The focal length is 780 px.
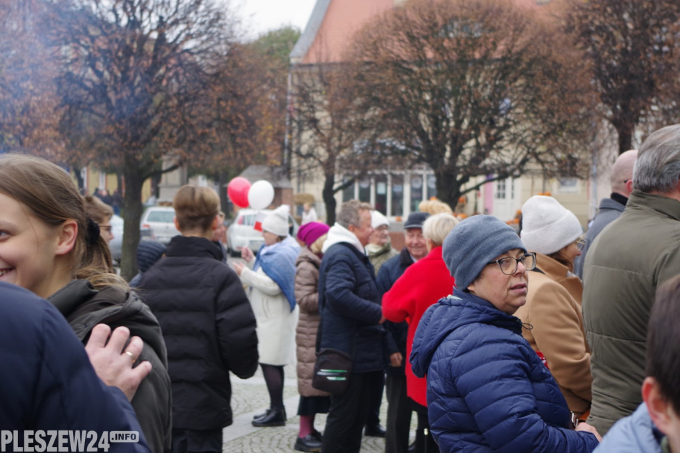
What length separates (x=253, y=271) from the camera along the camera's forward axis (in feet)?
24.0

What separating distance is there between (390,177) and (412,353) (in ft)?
90.9

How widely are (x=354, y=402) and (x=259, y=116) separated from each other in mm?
19363

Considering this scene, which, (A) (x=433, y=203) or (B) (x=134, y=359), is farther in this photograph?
(A) (x=433, y=203)

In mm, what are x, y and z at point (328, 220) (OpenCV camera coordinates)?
(-473, -257, 31797)

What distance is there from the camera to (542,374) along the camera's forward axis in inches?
105

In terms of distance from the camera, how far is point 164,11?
20391 millimetres

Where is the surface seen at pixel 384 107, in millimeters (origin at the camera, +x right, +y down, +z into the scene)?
(1386, -3686, 24172)

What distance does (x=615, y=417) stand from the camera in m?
2.95

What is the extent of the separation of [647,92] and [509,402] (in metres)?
19.1

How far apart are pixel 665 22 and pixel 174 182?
4431cm

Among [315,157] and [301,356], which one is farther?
[315,157]

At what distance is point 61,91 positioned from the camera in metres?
20.0

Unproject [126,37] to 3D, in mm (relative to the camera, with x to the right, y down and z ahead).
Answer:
(-5411, -4788, 19812)

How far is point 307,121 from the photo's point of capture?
98.7 ft

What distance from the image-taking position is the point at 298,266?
6.87m

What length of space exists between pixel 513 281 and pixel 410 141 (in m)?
21.6

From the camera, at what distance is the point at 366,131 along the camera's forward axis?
25.3 metres

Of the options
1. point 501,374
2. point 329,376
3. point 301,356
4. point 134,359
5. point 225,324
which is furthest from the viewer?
point 301,356

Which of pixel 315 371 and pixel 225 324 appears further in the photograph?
pixel 315 371

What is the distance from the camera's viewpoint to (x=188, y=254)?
434 cm

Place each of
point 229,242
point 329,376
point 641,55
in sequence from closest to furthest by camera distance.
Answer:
point 329,376 < point 641,55 < point 229,242

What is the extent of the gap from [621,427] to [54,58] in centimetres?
2009
